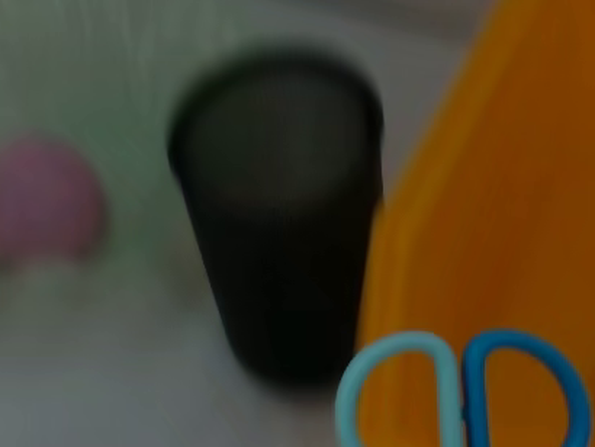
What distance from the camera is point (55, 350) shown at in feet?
1.518

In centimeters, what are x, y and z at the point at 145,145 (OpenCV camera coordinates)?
(-9.2, -4.7, 53.1)

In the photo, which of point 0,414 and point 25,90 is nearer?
point 0,414

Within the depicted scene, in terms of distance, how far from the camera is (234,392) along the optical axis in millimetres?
428

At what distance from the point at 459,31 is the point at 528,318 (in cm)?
18.6

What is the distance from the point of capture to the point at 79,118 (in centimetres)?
52.6

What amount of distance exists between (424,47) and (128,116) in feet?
0.651

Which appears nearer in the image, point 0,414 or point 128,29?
point 0,414

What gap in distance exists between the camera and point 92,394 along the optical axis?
44.1cm

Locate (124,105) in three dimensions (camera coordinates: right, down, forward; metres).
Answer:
(-0.105, -0.072, 0.526)

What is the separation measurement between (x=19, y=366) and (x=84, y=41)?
296 millimetres

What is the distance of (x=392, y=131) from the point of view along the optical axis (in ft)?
1.775

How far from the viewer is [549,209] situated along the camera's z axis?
17.90 inches

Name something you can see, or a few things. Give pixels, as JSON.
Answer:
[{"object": "trash can", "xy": [576, 138]}, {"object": "pen holder", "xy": [276, 211]}]

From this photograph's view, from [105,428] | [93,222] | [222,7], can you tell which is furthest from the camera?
[222,7]

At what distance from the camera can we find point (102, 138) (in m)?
0.530

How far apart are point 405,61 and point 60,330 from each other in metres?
0.275

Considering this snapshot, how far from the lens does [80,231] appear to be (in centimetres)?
49.2
